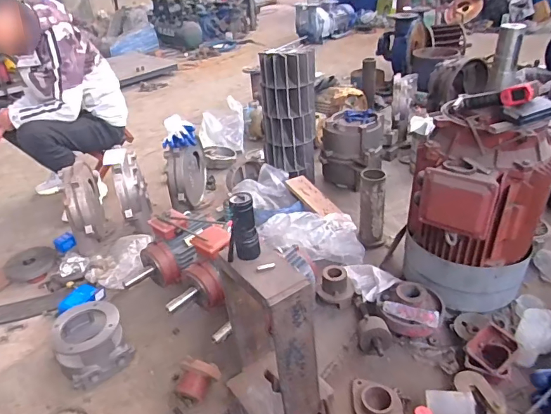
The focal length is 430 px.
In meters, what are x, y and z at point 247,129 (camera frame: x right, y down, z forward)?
(-0.163, -0.451, 2.494)

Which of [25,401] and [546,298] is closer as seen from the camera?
[25,401]

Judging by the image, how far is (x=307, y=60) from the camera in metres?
1.704

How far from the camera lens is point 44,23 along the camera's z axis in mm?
1622

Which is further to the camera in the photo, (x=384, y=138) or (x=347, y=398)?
(x=384, y=138)

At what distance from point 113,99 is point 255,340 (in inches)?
52.77

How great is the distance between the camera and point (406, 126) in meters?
2.198

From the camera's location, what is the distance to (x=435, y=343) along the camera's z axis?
1.222 meters

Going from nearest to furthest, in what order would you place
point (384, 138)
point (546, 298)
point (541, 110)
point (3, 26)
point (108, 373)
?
point (541, 110) → point (108, 373) → point (546, 298) → point (3, 26) → point (384, 138)

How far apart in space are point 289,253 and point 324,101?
4.372 feet

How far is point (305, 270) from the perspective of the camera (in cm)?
131.1

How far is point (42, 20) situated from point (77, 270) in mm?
965

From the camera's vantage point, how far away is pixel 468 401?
100.2 cm

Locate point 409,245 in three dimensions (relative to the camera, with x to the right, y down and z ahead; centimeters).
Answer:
(41.1, 11.8, 133.9)

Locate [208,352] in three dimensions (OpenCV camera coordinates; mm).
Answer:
(-203, 437, 1292)

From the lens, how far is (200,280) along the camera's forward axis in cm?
129.1

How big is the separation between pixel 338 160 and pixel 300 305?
119.5 cm

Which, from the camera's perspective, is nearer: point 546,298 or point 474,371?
point 474,371

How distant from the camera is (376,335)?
1170 mm

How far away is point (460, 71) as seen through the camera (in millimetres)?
2320

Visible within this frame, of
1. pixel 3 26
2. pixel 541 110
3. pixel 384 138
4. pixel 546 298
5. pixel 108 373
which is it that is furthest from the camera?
pixel 384 138

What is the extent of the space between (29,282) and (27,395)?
20.37 inches

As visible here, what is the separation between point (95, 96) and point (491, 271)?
166.2 cm
